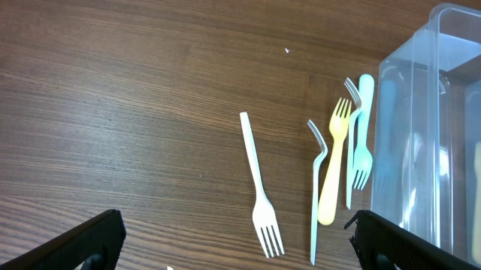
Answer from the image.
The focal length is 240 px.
1. how far ahead of the gripper tips is the yellow fork seen at (340, 119) along its axis
(Unit: cm)
22.2 cm.
2. Along the approach axis, how far is the white fork seen at (264, 220) ahead of the jaws, in cm?
13.6 cm.
3. How far left or right should I steer the arm to line up with the yellow fork seen at (340, 119), in cm?
Right by 12.9 cm.
4. How far do I shift left or right to line up with the white fork seen at (264, 220), in cm?
Right by 2.8 cm.
